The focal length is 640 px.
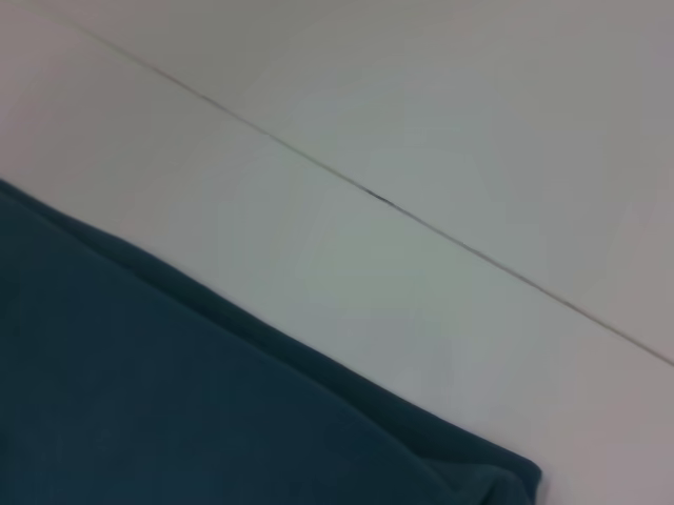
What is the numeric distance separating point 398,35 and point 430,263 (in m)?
0.19

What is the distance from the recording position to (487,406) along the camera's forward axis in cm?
28.7

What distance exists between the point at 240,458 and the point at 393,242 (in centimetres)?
13.4

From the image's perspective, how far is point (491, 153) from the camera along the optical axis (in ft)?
1.26

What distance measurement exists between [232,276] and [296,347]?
0.152ft

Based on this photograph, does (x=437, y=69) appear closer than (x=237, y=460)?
No

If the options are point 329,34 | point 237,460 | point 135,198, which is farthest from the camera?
point 329,34

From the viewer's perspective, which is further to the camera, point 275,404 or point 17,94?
point 17,94

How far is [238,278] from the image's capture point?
0.970ft

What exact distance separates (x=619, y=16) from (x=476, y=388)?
36.3cm

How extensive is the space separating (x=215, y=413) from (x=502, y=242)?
0.18 m

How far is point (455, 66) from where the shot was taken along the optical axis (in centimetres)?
42.8

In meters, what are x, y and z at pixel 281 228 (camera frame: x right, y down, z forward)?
(-0.031, -0.013, 0.319)

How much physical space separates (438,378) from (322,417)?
2.29 inches

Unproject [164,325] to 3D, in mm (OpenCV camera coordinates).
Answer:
(-76, 31, 273)

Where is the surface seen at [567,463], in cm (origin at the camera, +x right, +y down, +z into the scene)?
(9.7, 9.1, 28.0)

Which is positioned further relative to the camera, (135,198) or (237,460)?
(135,198)

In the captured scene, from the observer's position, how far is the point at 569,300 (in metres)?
0.33

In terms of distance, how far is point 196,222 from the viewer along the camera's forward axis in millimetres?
309

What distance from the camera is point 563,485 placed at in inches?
10.75

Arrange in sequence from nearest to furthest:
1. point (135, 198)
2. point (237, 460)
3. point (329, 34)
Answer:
1. point (237, 460)
2. point (135, 198)
3. point (329, 34)

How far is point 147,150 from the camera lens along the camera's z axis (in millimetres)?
329

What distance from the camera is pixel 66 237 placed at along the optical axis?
0.947 ft
